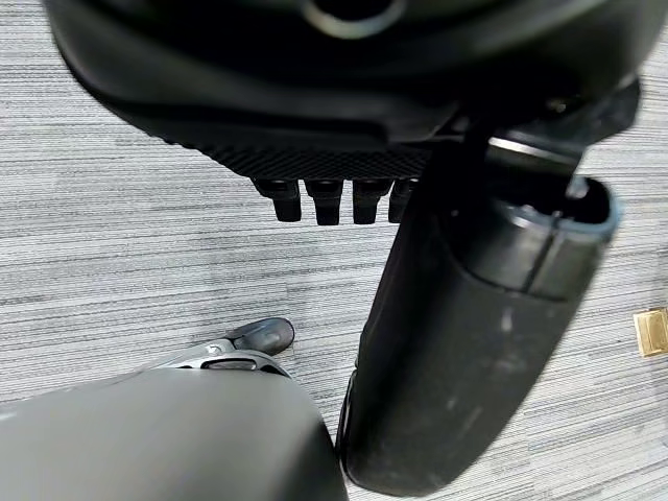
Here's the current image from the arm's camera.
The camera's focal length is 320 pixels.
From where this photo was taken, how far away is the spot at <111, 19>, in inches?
1.6
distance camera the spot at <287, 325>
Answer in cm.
56.8
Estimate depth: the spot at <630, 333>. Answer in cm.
82.2
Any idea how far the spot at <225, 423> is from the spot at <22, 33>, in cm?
84.2
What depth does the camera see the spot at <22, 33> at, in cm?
54.1
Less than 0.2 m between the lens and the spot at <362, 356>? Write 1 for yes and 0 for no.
1
